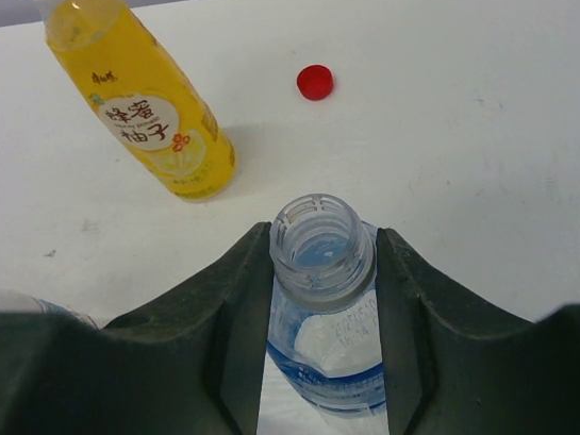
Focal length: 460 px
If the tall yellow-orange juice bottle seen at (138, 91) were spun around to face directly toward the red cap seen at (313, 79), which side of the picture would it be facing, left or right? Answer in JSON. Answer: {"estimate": "right"}
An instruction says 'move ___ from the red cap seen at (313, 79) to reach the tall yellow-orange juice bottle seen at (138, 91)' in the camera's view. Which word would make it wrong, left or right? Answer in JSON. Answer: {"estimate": "right"}
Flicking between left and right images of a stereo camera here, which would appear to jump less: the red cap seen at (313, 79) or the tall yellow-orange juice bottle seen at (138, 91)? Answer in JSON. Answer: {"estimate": "the red cap"}
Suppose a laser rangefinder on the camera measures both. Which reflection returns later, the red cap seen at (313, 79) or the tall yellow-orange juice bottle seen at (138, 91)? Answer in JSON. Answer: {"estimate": "the red cap"}
